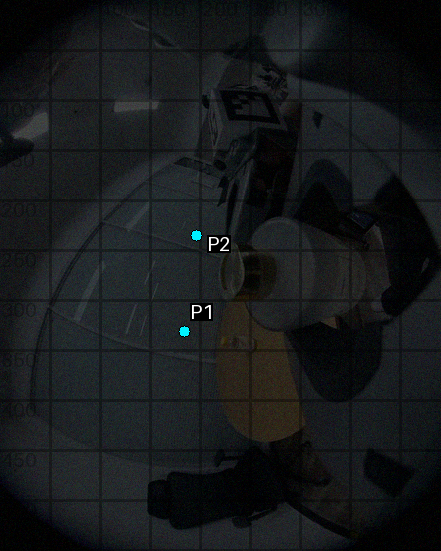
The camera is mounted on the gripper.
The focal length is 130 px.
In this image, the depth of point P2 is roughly 157.7 cm.
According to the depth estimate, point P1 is 105.3 cm from the camera.
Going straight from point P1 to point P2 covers 112.0 cm.
